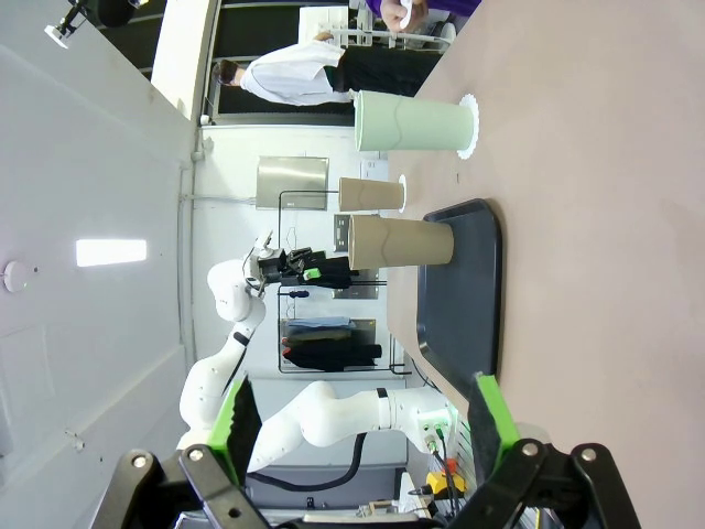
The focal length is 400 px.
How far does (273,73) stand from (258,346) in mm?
2931

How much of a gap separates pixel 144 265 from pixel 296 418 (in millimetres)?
2669

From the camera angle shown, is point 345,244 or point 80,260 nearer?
point 80,260

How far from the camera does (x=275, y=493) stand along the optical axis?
4.455 meters

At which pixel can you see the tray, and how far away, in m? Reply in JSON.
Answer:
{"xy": [463, 299], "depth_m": 0.556}

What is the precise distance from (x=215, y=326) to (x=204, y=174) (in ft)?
5.462

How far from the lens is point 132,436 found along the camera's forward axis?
8.578 feet

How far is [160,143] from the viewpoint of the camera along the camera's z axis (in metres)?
3.114

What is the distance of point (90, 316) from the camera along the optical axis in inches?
85.84

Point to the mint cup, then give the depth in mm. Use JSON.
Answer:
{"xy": [413, 122], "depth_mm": 501}

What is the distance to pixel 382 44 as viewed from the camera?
9.893 feet

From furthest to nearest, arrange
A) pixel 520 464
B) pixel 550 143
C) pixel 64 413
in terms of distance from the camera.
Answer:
pixel 64 413 > pixel 550 143 > pixel 520 464

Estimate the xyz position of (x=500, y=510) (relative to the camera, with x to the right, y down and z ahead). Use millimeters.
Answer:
(31, 51, 73)

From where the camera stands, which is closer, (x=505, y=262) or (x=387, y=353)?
(x=505, y=262)

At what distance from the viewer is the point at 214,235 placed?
13.459 feet

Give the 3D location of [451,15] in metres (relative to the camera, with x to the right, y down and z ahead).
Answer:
(0.741, -2.072, 2.665)

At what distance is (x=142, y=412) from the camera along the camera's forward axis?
2.832 m

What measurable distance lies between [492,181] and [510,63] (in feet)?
0.481

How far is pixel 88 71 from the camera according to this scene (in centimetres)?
183.9
